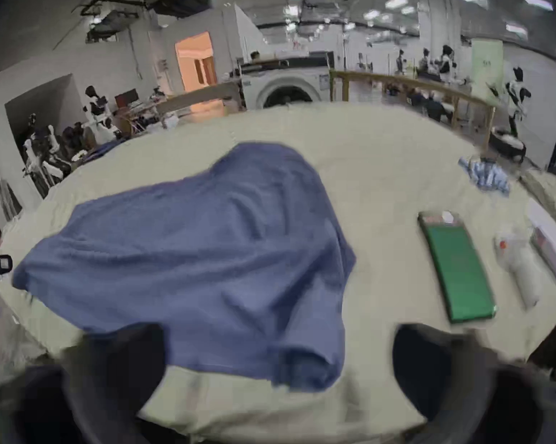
**Question:** Distance of pixel x=390, y=230 from the lens?
a: 7 centimeters b: 13 centimeters c: 47 centimeters d: 24 centimeters
**Answer:** d

**Question:** Pixel x=316, y=161 vs pixel x=303, y=126: is the first one nearer the camera?
a: Yes b: No
**Answer:** a

**Question:** What's the camera's distance to pixel x=390, y=168?
a: 36 centimeters b: 23 centimeters c: 56 centimeters
**Answer:** a

**Question:** Pixel x=348, y=314 — depth?
a: 73 centimeters b: 18 centimeters c: 36 centimeters
**Answer:** b

**Question:** what depth is pixel x=168, y=91 at
a: 475 centimeters b: 131 centimeters c: 69 centimeters d: 250 centimeters
**Answer:** a

